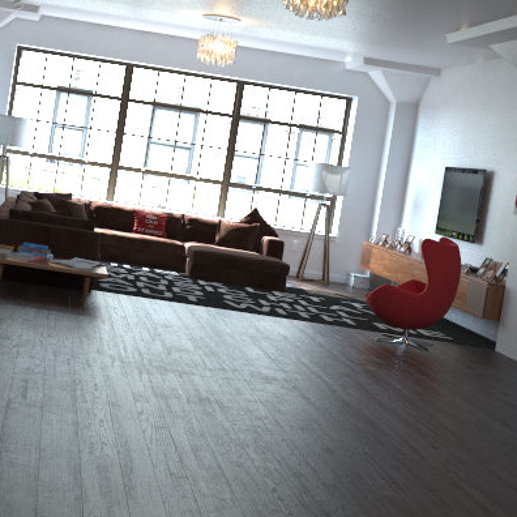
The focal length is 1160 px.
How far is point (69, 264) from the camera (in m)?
10.29
